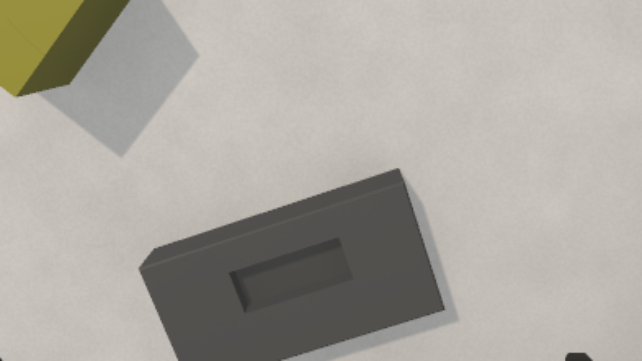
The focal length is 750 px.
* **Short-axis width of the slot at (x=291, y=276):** 11 mm
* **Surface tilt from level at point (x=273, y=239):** 0 deg
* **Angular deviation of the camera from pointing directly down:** 12 deg
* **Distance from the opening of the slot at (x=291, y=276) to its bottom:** 6 mm
